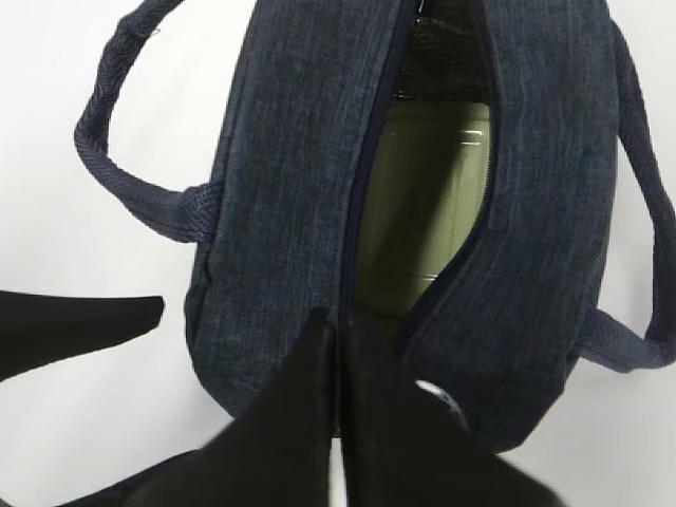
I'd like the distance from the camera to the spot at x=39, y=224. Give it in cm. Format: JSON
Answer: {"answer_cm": 39.0}
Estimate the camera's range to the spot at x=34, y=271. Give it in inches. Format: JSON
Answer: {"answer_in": 15.0}
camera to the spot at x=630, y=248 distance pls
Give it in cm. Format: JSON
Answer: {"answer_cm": 32.2}
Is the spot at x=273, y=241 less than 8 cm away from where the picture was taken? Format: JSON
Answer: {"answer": false}
